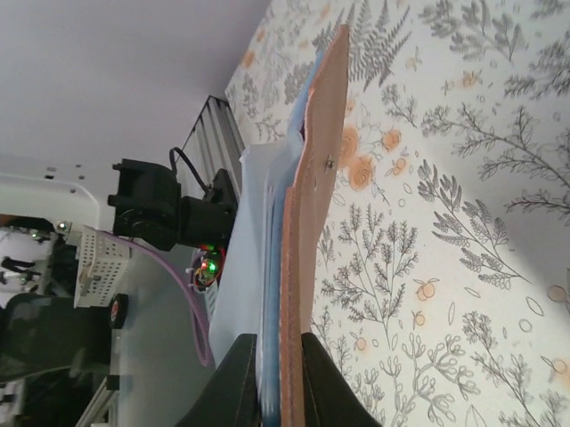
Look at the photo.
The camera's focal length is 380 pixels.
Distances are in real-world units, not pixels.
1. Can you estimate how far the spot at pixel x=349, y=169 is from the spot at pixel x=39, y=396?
Approx. 355.0 cm
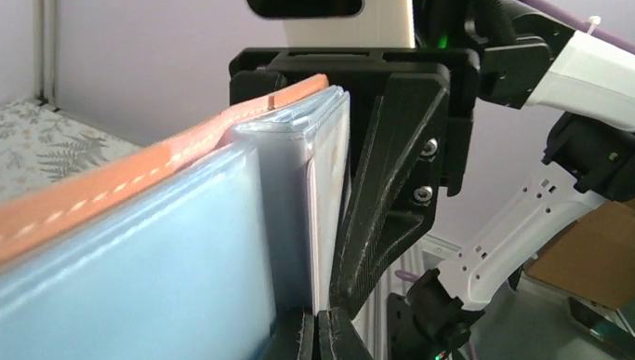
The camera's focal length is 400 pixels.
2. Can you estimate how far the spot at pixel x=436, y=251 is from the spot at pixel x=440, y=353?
Approx. 31.2 cm
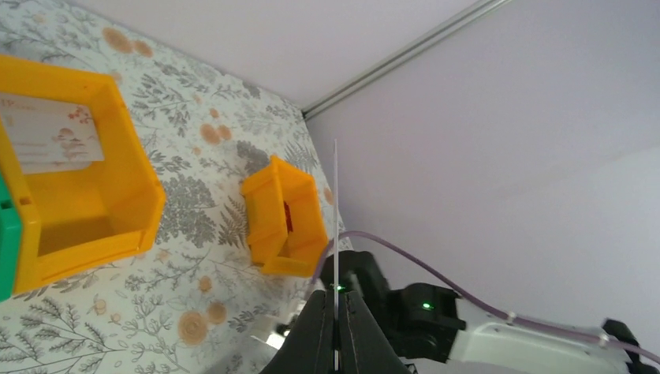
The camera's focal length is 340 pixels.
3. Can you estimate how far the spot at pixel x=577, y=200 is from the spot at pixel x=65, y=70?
Approx. 87.4 cm
